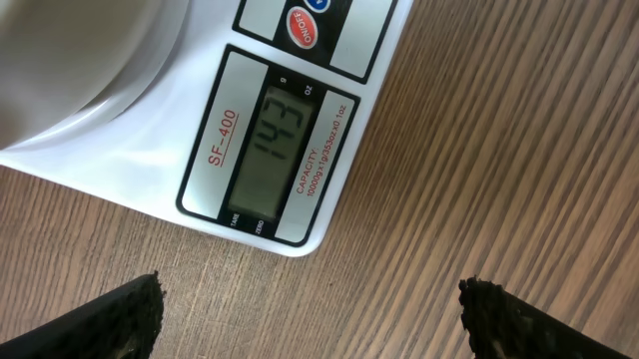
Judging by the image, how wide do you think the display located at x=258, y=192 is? 0.019 metres
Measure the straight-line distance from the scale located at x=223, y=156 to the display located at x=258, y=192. 0.020 metres
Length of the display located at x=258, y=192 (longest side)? 0.051 metres
